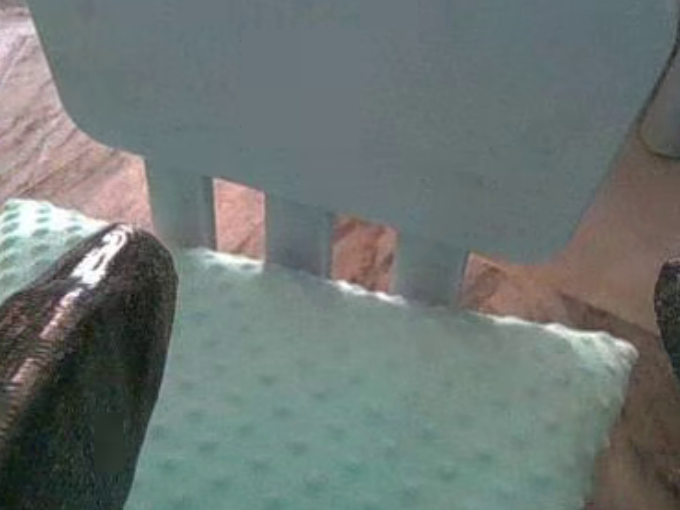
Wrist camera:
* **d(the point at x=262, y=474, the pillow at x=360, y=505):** 5cm
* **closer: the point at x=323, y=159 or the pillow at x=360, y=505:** the pillow at x=360, y=505
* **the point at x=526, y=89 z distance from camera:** 38cm
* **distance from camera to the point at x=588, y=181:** 40cm
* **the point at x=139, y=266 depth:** 9cm
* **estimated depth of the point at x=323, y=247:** 52cm
